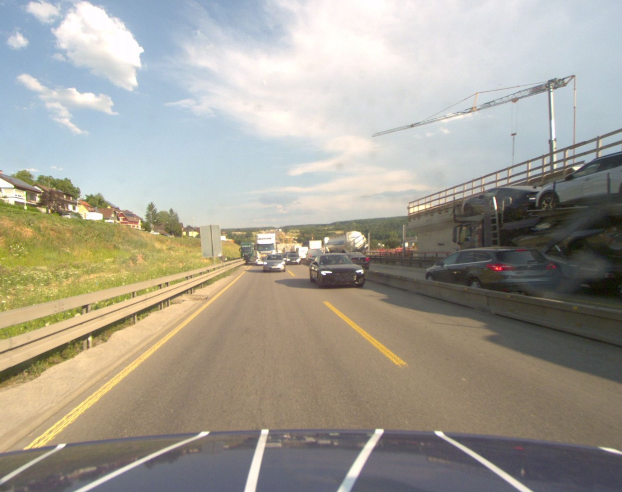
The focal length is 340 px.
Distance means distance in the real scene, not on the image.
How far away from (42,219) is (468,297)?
4725cm

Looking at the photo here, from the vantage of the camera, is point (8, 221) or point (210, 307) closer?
point (210, 307)

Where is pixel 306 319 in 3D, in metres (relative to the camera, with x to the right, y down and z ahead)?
(-0.17, 1.83, 8.39)

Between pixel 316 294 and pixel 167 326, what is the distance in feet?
22.7

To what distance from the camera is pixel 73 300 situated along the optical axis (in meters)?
9.12

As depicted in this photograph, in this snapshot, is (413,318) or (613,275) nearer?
(413,318)

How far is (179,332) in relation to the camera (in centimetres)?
701

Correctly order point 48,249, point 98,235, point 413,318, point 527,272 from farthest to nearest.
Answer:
point 98,235
point 48,249
point 527,272
point 413,318

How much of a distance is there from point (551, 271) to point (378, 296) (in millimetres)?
4983

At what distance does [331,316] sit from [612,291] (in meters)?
8.09

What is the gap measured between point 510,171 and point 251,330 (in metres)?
22.2

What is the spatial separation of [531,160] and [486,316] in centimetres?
1739

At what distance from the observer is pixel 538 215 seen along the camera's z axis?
12221 mm

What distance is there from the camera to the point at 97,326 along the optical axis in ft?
16.6

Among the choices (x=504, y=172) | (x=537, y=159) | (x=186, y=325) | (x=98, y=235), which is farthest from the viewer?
(x=98, y=235)

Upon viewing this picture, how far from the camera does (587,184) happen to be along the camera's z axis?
35.6 feet

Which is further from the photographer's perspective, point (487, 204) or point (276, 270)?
point (276, 270)

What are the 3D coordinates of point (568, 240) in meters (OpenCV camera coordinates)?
(7.27, -0.11, 10.92)

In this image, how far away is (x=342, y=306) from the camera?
33.7ft

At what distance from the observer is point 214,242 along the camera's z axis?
20.8 metres

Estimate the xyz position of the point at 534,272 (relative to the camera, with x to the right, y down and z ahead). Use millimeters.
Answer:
(5089, 646, 8706)

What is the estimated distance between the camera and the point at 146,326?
24.0 ft

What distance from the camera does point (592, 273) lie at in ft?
32.5
